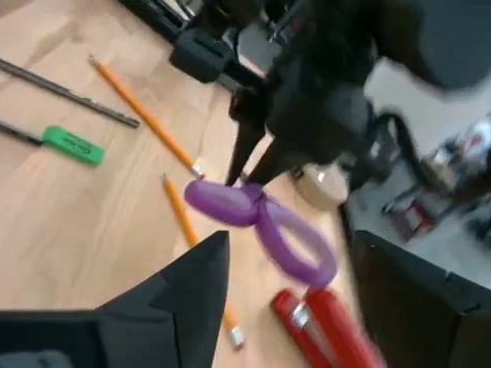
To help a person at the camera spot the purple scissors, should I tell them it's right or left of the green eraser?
right

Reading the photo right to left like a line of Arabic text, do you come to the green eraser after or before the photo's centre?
after

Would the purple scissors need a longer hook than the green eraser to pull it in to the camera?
no

